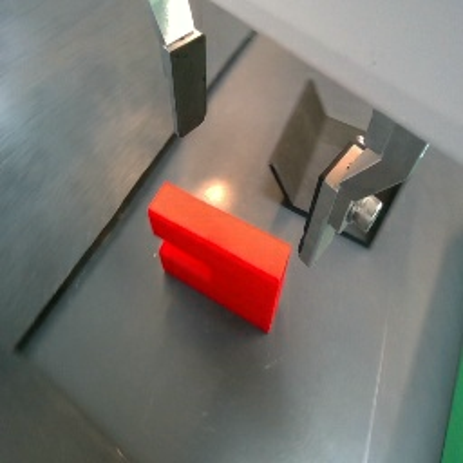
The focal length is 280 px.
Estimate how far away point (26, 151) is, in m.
0.231
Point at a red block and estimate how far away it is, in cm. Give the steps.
Position in the image: (234, 263)
Opposite edges: (150, 223), (279, 289)
Size in pixels = √((279 - 150)² + (289 - 223)²) = 145 px
Actual size ≈ 10.1 cm
Depth = focal length × actual size / size in pixels = 280 × 10.1 / 145 = 19.5 cm
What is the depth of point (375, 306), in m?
0.235
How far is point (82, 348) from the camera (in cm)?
22.2
